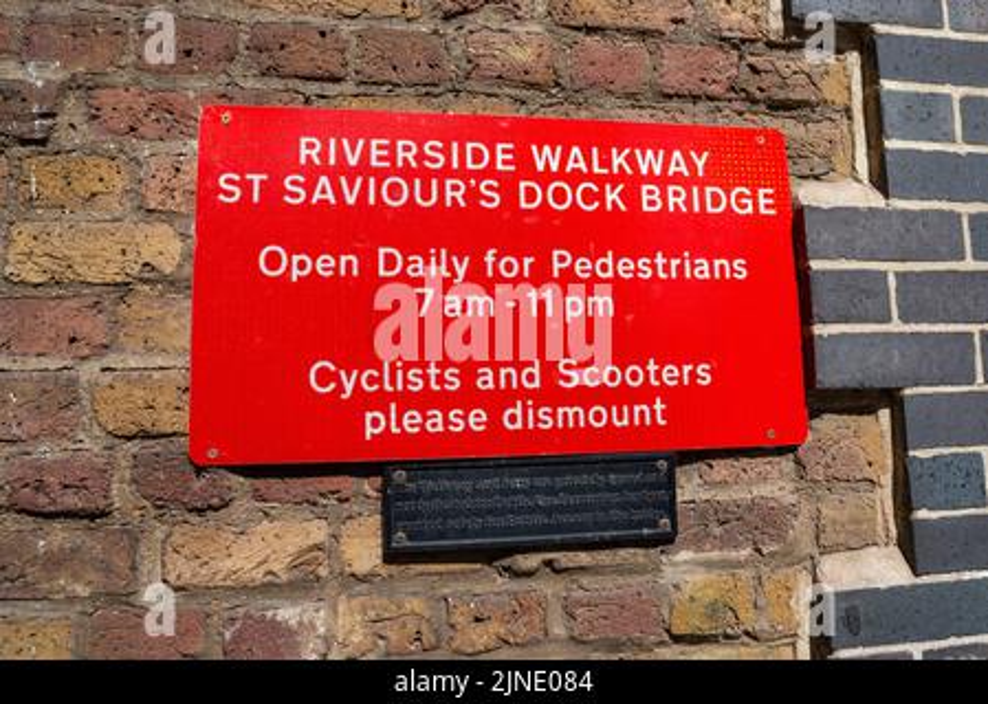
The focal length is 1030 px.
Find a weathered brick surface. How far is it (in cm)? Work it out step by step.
Pixel: (247, 555)
Endpoints: (166, 559), (326, 548)
Apparent size = sqrt((326 - 166)^2 + (559 - 548)^2) = 160 px
True size ≈ 21.0 cm
Distance = focal length * true size / apparent size = 1030 * 21.0 / 160 = 135.2 cm
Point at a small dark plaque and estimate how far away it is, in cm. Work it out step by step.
Pixel: (529, 502)
Endpoints: (386, 509), (674, 496)
Apparent size = sqrt((674 - 386)^2 + (509 - 496)^2) = 288 px
True size ≈ 38.9 cm
Distance = focal length * true size / apparent size = 1030 * 38.9 / 288 = 139.1 cm
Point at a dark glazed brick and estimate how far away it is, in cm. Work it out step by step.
Pixel: (883, 234)
Endpoints: (806, 232), (962, 238)
Apparent size = sqrt((962 - 806)^2 + (238 - 232)^2) = 156 px
True size ≈ 22.1 cm
Distance = focal length * true size / apparent size = 1030 * 22.1 / 156 = 145.9 cm
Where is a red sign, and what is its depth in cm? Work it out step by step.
Pixel: (487, 289)
Endpoints: (196, 284), (795, 293)
Apparent size = sqrt((795 - 196)^2 + (293 - 284)^2) = 599 px
True size ≈ 81.1 cm
Distance = focal length * true size / apparent size = 1030 * 81.1 / 599 = 139.5 cm
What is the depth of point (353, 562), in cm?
136.6
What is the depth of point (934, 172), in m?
1.478
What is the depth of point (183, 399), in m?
1.343
